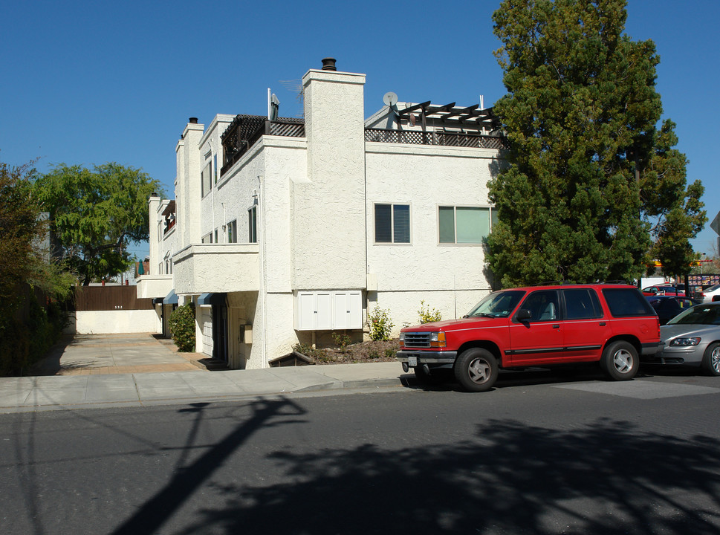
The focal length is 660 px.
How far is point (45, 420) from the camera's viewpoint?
9.50 metres

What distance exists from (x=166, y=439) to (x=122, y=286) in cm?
3875

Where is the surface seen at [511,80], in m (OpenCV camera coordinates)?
(4.27, -5.27, 18.58)

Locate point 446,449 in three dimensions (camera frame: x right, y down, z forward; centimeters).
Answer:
(97, 202, 734)

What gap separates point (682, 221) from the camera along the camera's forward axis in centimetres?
1812

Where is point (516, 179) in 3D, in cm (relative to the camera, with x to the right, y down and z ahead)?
(432, -243, 1817)

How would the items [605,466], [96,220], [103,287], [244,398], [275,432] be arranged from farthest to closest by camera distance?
1. [96,220]
2. [103,287]
3. [244,398]
4. [275,432]
5. [605,466]

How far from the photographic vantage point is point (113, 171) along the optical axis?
60562 mm

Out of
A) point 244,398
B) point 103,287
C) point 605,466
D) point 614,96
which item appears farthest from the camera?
point 103,287

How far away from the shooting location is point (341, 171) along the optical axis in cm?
1769

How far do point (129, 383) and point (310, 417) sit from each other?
17.4ft

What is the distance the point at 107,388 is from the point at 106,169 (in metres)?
52.6

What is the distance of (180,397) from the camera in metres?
11.7

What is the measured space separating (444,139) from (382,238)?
3651mm

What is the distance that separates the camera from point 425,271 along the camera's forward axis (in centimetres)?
1886

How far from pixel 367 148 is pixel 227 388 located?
8.34 m

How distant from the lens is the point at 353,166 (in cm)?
1780

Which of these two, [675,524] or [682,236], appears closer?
[675,524]

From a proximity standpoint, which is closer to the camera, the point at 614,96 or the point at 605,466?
the point at 605,466

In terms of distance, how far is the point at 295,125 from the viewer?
59.5 ft

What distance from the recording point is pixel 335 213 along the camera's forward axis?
1762cm

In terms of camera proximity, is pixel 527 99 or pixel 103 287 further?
pixel 103 287

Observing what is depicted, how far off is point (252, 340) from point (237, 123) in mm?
7047
